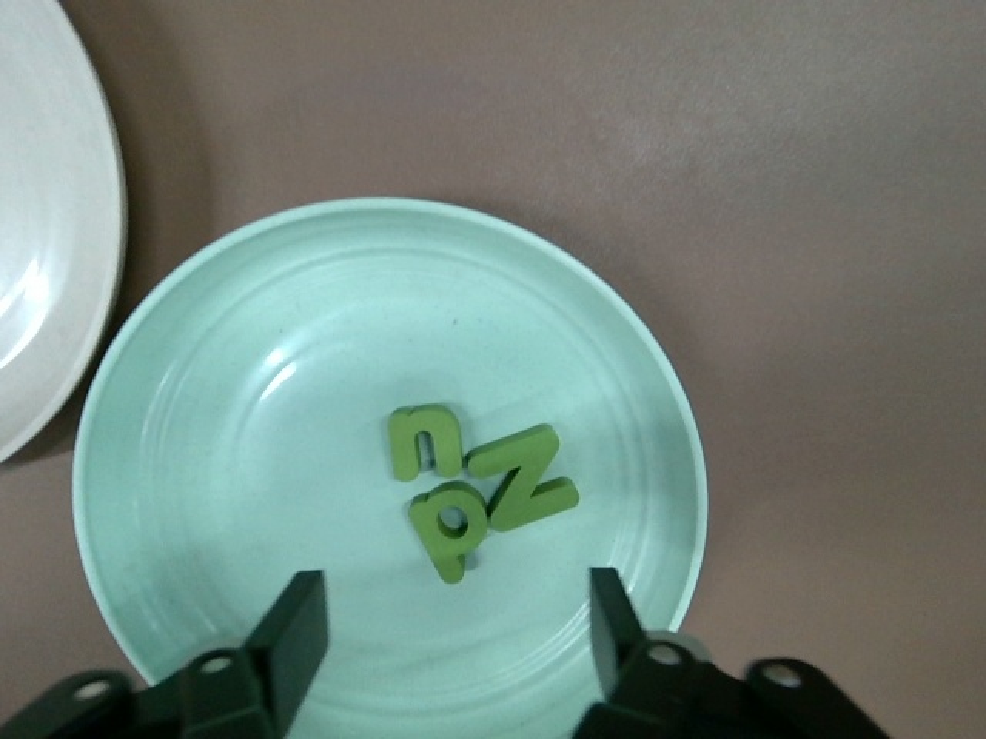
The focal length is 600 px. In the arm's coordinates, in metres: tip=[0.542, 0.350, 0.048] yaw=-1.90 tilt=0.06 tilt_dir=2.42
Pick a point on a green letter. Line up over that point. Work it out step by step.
Green letter: at (521, 501)
Where the gripper would land: (466, 528)
Gap right in the image ≈ 0.019 m
Gap up in the image ≈ 0.009 m
Image right, in the arm's axes = (cos(yaw), sin(yaw)) = (cos(-1.90), sin(-1.90)) = (-0.323, -0.946)
Image up, in the arm's axes = (-sin(yaw), cos(yaw)) = (0.946, -0.323)
Move = gap right × image right + gap up × image up = 0.019 × (-0.323, -0.946) + 0.009 × (0.946, -0.323) = (0.002, -0.021) m
Goal = tip + move = (0.542, 0.350) + (0.002, -0.021) = (0.544, 0.329) m
Distance to move = √(0.002² + (-0.021)²) = 0.021 m
Lined up before the move (within 0.02 m)? 0.021 ≥ 0.02, so no
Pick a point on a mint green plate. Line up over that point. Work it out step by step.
Mint green plate: at (234, 453)
Where the gripper would land: (466, 528)
Gap right in the image ≈ -0.079 m
Gap up in the image ≈ 0.025 m
Image right, in the arm's axes = (cos(yaw), sin(yaw)) = (cos(-1.90), sin(-1.90)) = (-0.323, -0.946)
Image up, in the arm's axes = (-sin(yaw), cos(yaw)) = (0.946, -0.323)
Move = gap right × image right + gap up × image up = -0.079 × (-0.323, -0.946) + 0.025 × (0.946, -0.323) = (0.049, 0.067) m
Goal = tip + move = (0.542, 0.350) + (0.049, 0.067) = (0.591, 0.417) m
Distance to move = √(0.049² + 0.067²) = 0.083 m
Lined up before the move (within 0.02 m)? 0.083 ≥ 0.02, so no
